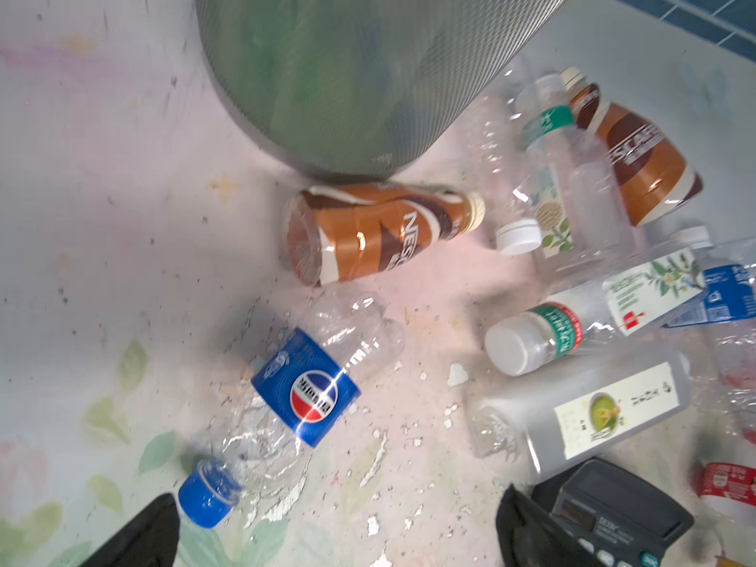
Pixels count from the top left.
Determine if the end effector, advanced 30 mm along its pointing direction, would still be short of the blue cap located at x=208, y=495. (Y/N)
Y

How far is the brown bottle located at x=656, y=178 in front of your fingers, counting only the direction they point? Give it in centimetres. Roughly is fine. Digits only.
26

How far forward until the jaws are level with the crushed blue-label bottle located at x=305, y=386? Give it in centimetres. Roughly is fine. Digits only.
9

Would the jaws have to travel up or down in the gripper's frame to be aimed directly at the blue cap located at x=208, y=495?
down

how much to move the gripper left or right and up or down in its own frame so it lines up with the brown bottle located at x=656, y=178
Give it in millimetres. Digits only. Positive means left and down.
[-301, -61]

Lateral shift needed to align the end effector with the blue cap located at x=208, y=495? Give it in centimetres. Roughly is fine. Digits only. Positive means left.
7

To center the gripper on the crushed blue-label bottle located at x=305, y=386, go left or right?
left

